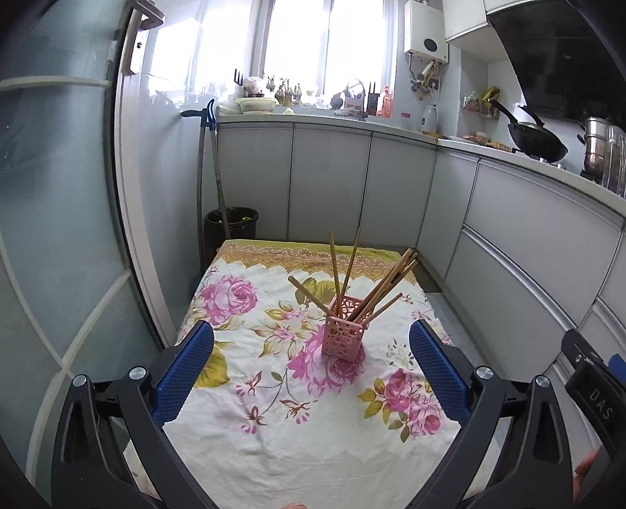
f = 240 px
> Which object has the greater depth, the spot at pixel column 317, row 295 or the spot at pixel column 365, row 142?
The spot at pixel column 365, row 142
> Can you tell if the spot at pixel column 303, row 161 is more than 2000 mm away from the camera? Yes or no?
No
> What is the distance between the camera and the spot at pixel column 485, row 93?
~1099 mm
> How far from the camera would you say the spot at pixel column 491, row 210 is?
~762 mm
> In this image, which is closer: the spot at pixel column 245, row 93 or the spot at pixel column 401, row 141?
The spot at pixel column 401, row 141
> Distance from the spot at pixel column 491, row 210 to the spot at pixel column 317, row 295?
~778 mm
> dist the spot at pixel column 485, row 93 to the spot at pixel column 303, row 161?
~1470 mm
